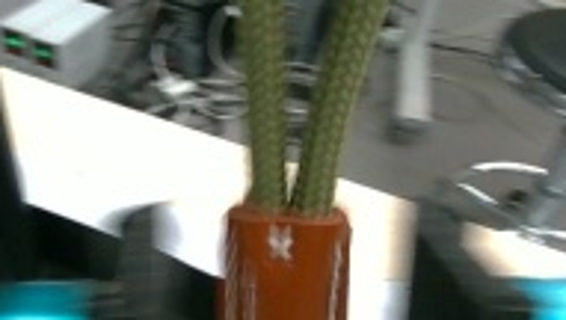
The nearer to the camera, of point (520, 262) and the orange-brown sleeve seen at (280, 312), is the orange-brown sleeve seen at (280, 312).
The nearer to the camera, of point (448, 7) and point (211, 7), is point (211, 7).
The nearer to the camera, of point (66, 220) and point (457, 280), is point (457, 280).
